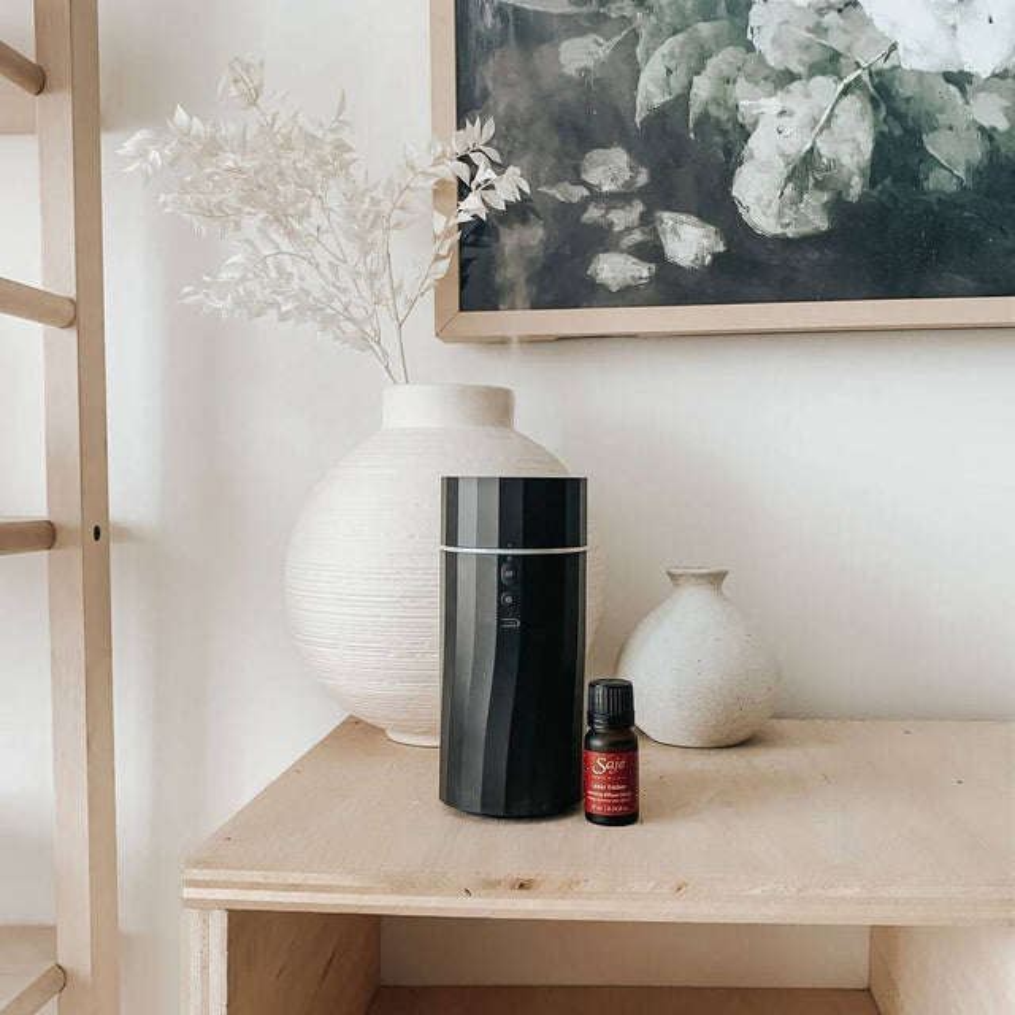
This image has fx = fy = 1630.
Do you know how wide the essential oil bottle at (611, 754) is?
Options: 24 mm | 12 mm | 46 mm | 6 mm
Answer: 24 mm
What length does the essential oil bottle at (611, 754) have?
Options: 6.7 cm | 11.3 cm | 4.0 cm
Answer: 6.7 cm
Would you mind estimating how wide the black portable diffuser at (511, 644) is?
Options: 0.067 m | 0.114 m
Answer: 0.067 m
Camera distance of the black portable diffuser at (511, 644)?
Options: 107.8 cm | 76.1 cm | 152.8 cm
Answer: 76.1 cm
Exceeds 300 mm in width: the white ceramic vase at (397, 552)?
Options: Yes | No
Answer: No
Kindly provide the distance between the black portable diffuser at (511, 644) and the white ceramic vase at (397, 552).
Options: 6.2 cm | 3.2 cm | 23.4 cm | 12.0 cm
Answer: 12.0 cm
